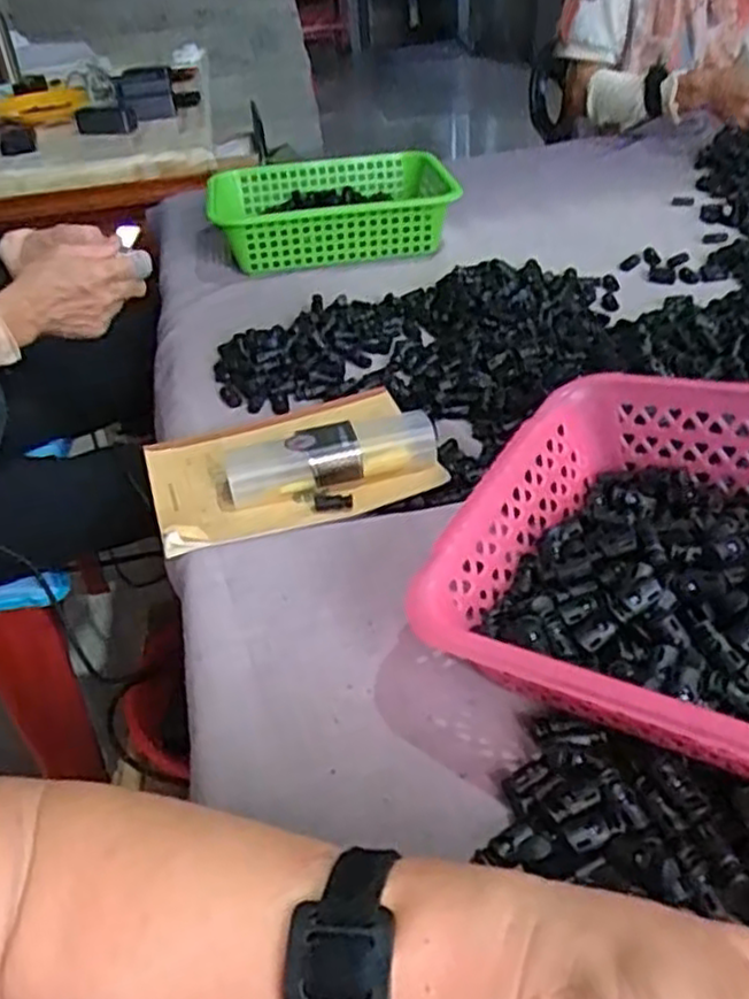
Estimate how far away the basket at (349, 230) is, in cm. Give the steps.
Endpoints: (207, 220), (463, 190)
Physical span ≈ 32.4 cm
Span in the image = √((463 − 207)² + (220 − 190)²) = 258 px
Focal length ≈ 810 px
Distance = focal length × physical span / span in the image = 810 × 32.4 / 258 = 101.7 cm
